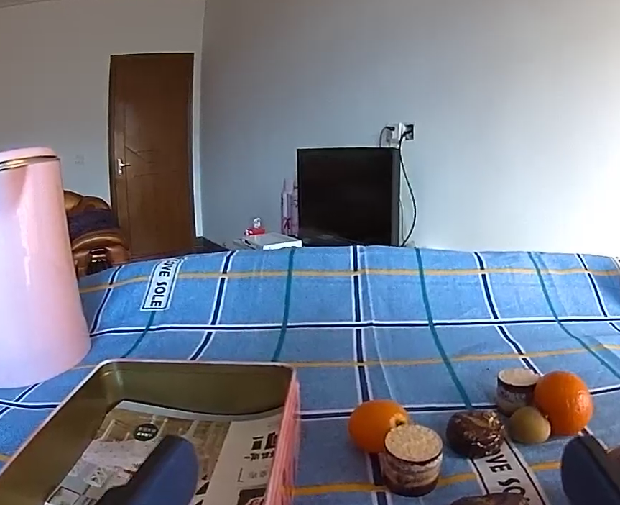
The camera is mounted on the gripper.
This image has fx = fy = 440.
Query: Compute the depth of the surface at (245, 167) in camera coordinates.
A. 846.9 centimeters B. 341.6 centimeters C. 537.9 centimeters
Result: B
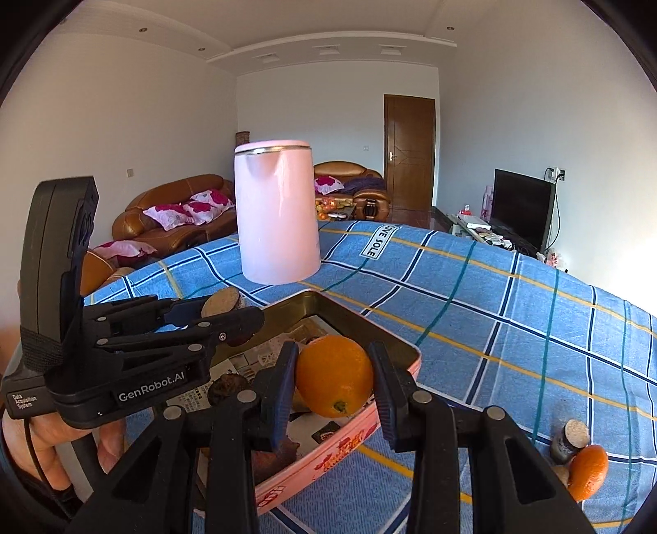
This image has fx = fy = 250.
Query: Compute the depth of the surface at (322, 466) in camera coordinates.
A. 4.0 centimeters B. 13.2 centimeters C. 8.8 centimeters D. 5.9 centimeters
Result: B
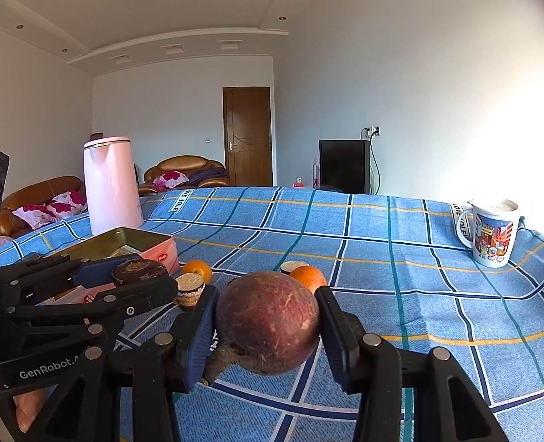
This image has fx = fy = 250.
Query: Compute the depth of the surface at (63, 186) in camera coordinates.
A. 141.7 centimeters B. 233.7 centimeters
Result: B
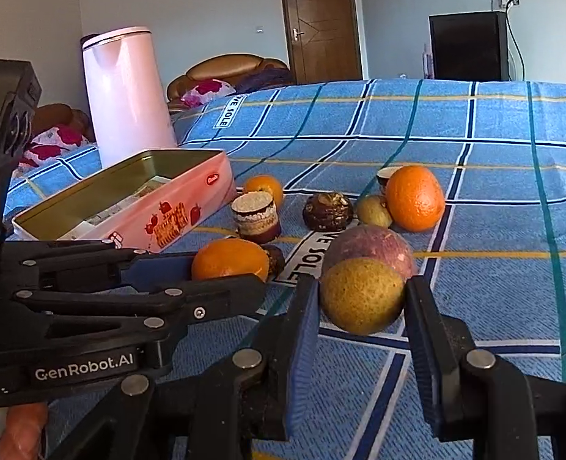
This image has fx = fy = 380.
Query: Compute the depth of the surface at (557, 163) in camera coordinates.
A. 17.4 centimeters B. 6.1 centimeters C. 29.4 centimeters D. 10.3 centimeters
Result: C
